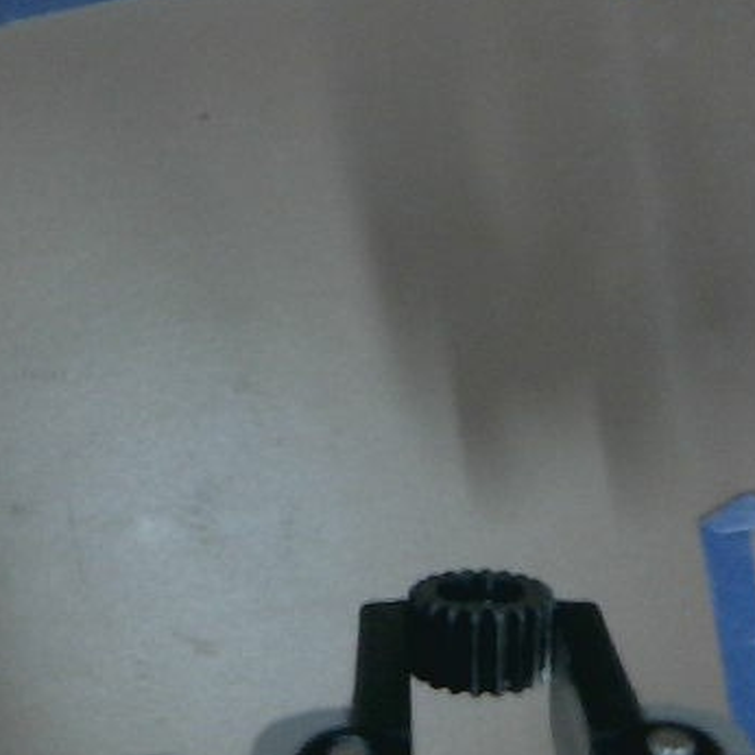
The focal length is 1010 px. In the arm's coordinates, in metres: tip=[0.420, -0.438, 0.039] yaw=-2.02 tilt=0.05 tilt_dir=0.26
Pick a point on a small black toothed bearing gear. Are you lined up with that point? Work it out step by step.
Small black toothed bearing gear: pixel (478, 622)
Where the gripper would land: (478, 666)
Gap right in the picture ≈ 0.000 m
Gap up in the picture ≈ 0.011 m
Picture right, in the arm's axes = (cos(yaw), sin(yaw)) = (cos(-2.02), sin(-2.02)) = (-0.434, -0.901)
Picture up, in the arm's axes = (-sin(yaw), cos(yaw)) = (0.901, -0.434)
Move = gap right × picture right + gap up × picture up = 0.000 × (-0.434, -0.901) + 0.011 × (0.901, -0.434) = (0.010, -0.005) m
Target = tip + move = (0.420, -0.438) + (0.010, -0.005) = (0.430, -0.443) m
Length of the move = √(0.010² + (-0.005)²) = 0.011 m
Lined up (within 0.02 m)? 0.011 < 0.02, so yes
